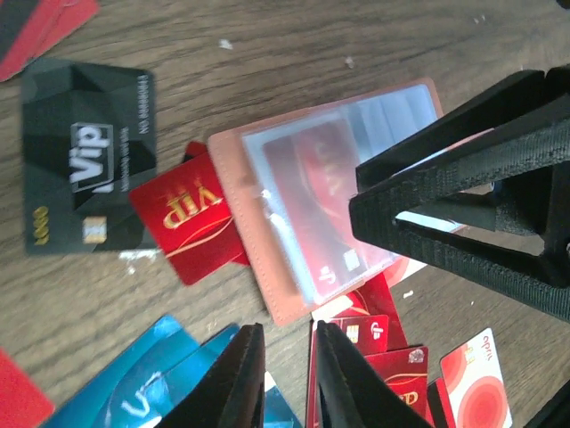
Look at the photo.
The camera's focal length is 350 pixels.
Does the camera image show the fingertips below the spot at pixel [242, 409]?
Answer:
no
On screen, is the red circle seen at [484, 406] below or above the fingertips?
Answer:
below
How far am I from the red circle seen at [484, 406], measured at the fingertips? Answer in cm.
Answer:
24.4
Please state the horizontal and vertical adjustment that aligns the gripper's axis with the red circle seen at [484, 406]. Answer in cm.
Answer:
14.6 to the right and 16.6 down
